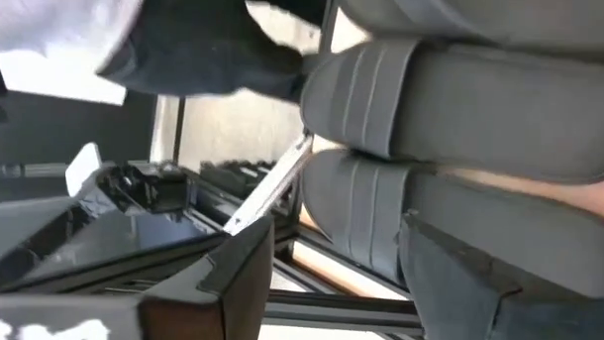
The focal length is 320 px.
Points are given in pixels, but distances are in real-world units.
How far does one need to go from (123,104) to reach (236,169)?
187.1cm

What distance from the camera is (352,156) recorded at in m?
0.331

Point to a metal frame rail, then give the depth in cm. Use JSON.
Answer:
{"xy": [263, 196], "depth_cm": 36.2}

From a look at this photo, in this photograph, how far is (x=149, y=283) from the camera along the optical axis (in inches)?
9.02

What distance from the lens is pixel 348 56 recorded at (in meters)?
0.305

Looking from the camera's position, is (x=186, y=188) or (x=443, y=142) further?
(x=186, y=188)

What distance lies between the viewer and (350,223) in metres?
0.327

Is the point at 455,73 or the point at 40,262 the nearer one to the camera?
the point at 455,73

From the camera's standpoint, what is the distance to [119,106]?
2039mm

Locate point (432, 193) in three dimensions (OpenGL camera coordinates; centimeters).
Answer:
(12.2, -2.2, -29.7)

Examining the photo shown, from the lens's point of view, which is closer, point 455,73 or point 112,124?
point 455,73

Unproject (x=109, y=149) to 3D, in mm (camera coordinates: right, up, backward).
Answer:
(-1262, 136, -2093)

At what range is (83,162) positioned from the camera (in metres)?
1.032

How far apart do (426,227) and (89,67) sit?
0.626m

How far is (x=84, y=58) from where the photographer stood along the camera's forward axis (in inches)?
20.72

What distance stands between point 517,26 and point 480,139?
0.092 m

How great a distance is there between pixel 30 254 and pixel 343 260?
51.8 cm

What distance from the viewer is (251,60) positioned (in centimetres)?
62.4
